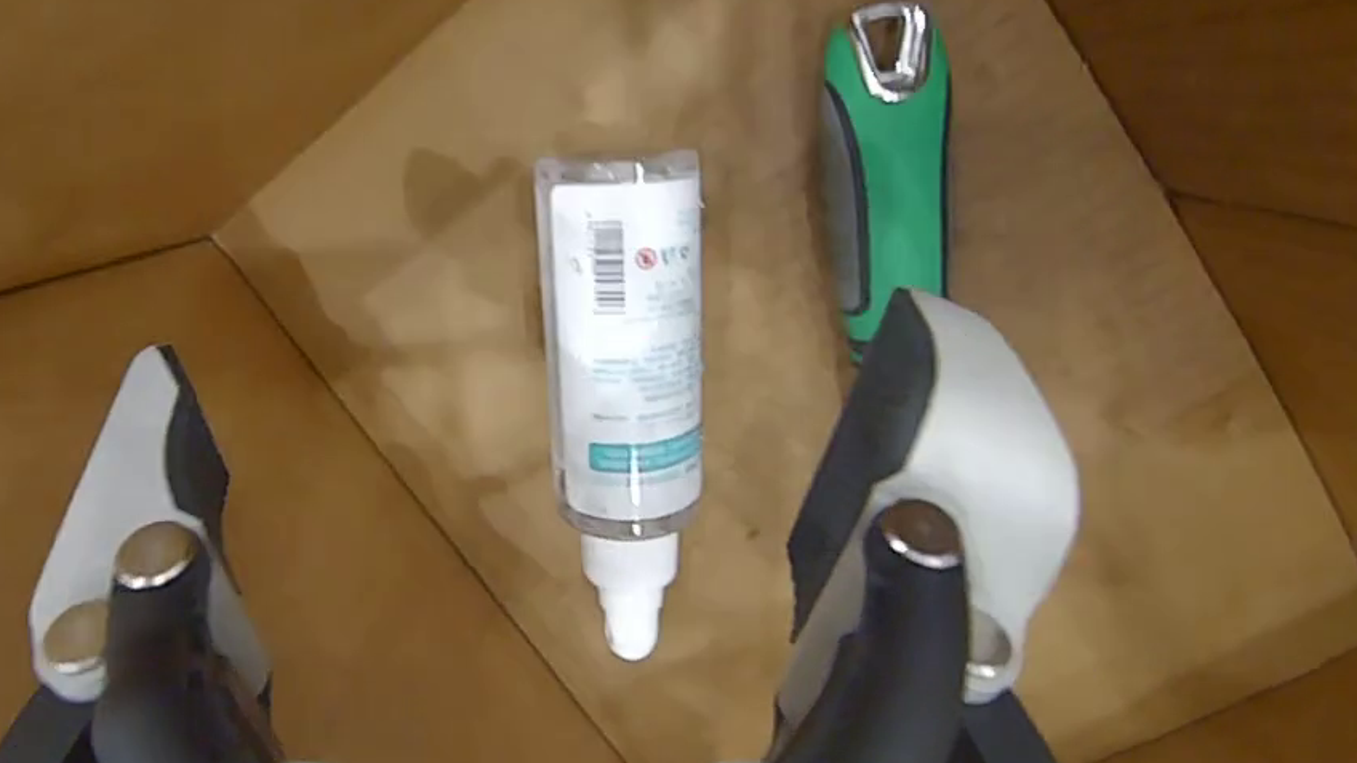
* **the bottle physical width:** 1.5 inches
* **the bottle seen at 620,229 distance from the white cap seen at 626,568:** 3.6 inches
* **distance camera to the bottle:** 7.1 inches
